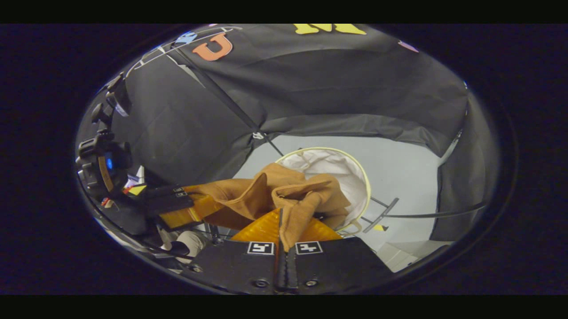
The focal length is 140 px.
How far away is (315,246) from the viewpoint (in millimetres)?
71

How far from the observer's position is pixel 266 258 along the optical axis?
60mm

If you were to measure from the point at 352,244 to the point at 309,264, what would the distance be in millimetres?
34

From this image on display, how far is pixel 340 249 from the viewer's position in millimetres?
64

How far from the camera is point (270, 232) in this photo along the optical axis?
10.0cm

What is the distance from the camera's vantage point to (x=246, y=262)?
2.13 inches

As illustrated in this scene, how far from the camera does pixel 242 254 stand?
0.062 metres

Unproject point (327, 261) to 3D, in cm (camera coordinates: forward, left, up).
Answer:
(5.4, -2.5, -5.9)

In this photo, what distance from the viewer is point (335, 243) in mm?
72

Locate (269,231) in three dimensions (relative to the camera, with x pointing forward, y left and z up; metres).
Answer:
(0.100, 0.012, -0.058)

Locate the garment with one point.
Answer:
(284, 199)

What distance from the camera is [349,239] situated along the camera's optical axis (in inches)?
2.91

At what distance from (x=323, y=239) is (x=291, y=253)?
0.032 m
